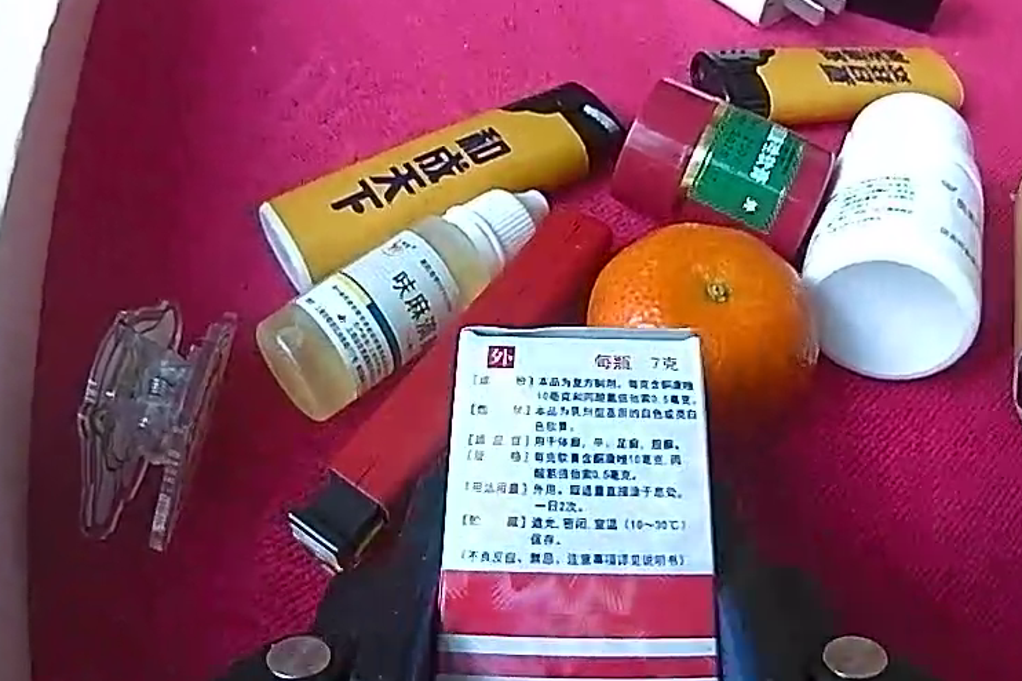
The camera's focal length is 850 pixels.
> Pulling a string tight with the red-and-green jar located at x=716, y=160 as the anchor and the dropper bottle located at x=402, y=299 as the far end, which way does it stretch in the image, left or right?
Left.
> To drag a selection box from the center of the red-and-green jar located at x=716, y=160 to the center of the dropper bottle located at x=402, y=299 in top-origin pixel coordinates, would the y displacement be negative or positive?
Positive.
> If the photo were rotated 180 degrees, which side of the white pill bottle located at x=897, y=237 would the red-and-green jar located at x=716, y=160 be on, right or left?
Right.
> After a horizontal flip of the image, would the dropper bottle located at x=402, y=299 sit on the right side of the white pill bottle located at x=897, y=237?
Yes.
